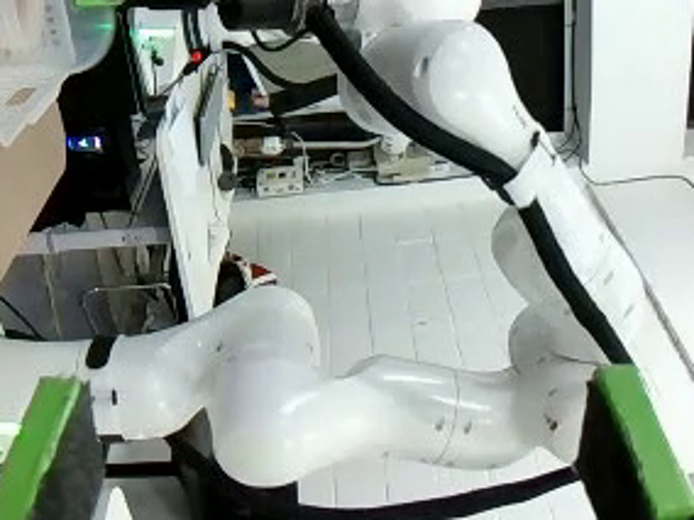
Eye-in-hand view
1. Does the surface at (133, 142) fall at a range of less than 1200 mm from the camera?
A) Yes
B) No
B
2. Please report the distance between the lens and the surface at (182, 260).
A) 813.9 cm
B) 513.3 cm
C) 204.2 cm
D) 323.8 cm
C
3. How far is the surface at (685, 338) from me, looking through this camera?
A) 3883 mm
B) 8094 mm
A
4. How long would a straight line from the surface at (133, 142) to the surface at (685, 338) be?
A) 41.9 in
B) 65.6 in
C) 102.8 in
C
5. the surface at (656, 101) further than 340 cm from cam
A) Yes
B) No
A
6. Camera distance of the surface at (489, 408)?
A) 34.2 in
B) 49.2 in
A
